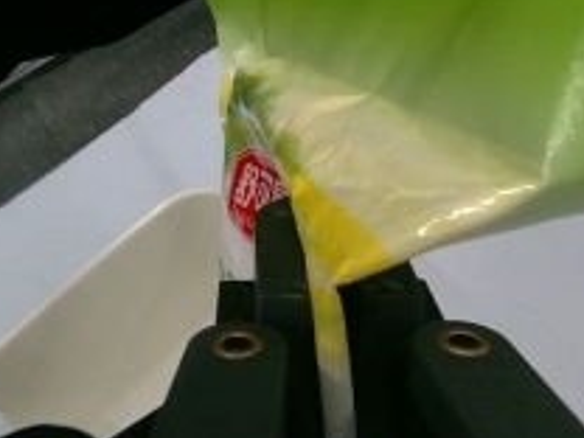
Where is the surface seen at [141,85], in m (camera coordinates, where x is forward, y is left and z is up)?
(1.363, 0.336, 0.298)

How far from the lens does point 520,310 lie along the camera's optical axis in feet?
0.956

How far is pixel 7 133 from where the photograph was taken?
1.374 meters

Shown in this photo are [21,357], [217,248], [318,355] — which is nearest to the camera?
[318,355]

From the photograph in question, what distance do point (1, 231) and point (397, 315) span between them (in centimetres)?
34.4

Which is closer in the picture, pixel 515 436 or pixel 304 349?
pixel 515 436

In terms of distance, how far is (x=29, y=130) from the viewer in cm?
136.5

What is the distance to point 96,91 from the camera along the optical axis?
4.534 feet

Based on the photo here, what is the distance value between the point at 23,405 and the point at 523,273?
0.769ft

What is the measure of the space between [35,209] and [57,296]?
0.521ft

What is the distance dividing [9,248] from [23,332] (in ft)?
0.495

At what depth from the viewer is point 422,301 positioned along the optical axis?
0.080 m

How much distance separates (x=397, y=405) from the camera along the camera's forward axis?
79 millimetres

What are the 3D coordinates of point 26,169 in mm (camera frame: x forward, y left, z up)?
(1307, 573, 106)

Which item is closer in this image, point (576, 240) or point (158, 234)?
point (158, 234)

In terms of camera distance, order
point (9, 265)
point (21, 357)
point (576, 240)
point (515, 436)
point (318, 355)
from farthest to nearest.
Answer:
point (9, 265) → point (576, 240) → point (21, 357) → point (318, 355) → point (515, 436)

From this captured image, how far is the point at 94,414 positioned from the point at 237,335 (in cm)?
23.0

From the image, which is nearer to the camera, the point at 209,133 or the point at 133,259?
the point at 133,259

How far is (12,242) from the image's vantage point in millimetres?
360

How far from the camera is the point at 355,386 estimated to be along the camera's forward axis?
0.079 meters

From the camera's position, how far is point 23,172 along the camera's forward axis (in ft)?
4.281

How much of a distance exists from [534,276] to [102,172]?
0.827 feet

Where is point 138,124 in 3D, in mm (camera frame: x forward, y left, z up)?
(384, 97, 59)
